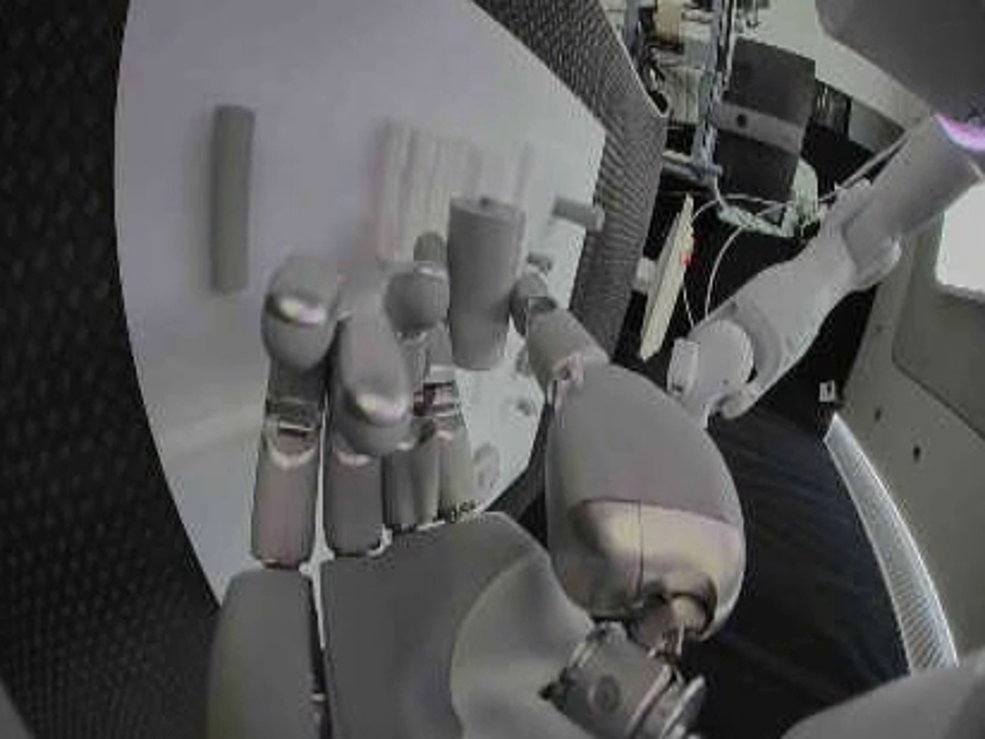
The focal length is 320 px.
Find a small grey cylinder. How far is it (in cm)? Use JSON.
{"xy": [233, 127], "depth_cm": 7.6}
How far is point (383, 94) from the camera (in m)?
0.13
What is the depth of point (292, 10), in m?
0.08
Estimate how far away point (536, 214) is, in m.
0.25
